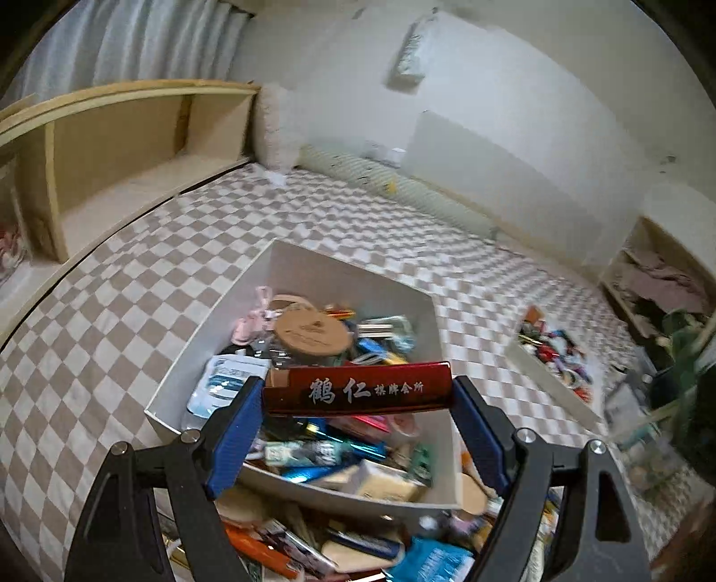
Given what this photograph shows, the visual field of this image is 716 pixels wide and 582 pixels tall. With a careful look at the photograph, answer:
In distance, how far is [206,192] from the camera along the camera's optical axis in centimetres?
61.3

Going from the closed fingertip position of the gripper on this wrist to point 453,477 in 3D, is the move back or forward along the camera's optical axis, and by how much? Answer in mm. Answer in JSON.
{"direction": "forward", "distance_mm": 70}

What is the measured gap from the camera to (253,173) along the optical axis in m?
0.789

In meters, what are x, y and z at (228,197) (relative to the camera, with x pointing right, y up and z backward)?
(-0.338, 0.289, -0.632)

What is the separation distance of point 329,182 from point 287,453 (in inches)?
36.86

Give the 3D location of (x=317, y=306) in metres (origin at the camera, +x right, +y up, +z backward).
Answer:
(-0.063, 0.000, -0.448)

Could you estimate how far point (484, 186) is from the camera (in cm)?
105.8

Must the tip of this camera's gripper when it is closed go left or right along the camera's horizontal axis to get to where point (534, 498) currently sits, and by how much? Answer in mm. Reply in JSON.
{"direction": "right", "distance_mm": 45}

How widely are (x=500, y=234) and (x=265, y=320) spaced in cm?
119.8

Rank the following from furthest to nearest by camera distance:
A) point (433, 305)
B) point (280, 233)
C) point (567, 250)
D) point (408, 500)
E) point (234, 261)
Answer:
1. point (567, 250)
2. point (280, 233)
3. point (234, 261)
4. point (433, 305)
5. point (408, 500)

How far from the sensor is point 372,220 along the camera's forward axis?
32.74 inches

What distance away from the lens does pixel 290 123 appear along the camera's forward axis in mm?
773

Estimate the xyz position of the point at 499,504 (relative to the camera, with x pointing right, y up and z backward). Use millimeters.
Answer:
(186, -256, -252)

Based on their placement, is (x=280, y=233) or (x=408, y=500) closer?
(x=408, y=500)

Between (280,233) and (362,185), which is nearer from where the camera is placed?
(280,233)

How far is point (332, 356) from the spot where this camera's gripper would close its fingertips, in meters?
0.189

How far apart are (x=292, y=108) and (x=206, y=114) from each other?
1.025 ft

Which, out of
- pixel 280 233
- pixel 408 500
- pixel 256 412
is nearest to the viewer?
pixel 256 412

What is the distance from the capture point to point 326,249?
61.3 centimetres

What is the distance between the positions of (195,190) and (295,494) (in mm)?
722

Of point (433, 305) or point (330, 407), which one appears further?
point (433, 305)

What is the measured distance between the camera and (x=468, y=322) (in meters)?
0.581

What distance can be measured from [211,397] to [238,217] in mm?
485

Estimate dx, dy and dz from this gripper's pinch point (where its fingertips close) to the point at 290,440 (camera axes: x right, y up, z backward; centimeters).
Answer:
(-5.9, -8.7, -9.6)

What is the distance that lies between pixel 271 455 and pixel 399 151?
1.167 metres

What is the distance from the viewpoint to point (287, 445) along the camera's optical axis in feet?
0.722

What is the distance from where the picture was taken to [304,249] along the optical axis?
15.47 inches
